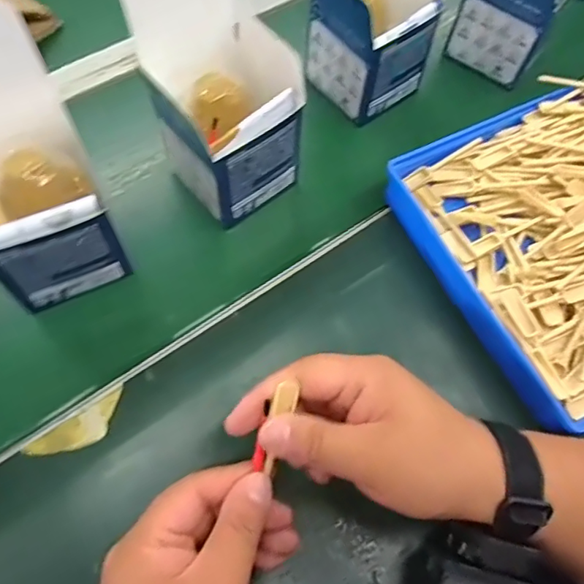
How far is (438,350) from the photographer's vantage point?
0.401m

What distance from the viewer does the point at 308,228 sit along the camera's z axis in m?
0.511

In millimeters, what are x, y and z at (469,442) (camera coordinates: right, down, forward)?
(94, 79, 286)

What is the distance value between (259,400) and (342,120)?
1.024 ft

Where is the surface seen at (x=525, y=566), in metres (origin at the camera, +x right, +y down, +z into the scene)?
(0.121, 0.140, 0.281)

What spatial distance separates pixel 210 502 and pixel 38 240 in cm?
18.8

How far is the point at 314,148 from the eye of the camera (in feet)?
1.647

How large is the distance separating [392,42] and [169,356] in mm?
299

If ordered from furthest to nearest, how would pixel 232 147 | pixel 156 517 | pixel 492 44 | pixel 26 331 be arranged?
pixel 492 44 → pixel 26 331 → pixel 232 147 → pixel 156 517

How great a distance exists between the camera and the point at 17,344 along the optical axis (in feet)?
1.315

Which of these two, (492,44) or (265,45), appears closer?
(265,45)

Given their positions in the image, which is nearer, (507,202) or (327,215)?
(507,202)

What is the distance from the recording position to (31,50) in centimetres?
30.9

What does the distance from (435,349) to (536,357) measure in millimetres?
71

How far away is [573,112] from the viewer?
43.7cm

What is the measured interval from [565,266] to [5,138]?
0.400 meters

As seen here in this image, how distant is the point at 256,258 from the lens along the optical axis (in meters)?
0.486

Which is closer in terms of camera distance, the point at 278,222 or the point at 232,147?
the point at 232,147

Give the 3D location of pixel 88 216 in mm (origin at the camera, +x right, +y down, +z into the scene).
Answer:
(-126, -48, 331)

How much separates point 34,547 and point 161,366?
19.7 cm

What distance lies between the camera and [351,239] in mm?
429

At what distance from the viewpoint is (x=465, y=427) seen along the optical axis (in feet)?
0.963

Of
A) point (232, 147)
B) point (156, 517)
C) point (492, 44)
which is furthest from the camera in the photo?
point (492, 44)
